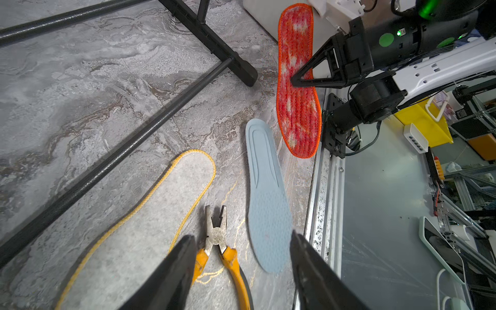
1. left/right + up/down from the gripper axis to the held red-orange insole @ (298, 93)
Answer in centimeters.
8.9 centimeters right, 3.2 centimeters up.
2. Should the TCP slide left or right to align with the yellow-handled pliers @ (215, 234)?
Left.
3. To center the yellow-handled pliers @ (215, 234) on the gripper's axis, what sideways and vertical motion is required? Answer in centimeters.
3.8 centimeters left, 11.3 centimeters down.
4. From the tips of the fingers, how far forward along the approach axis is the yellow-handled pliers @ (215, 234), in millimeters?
94 millimeters.
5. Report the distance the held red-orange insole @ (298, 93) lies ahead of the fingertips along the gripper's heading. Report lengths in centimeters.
22.9 centimeters.
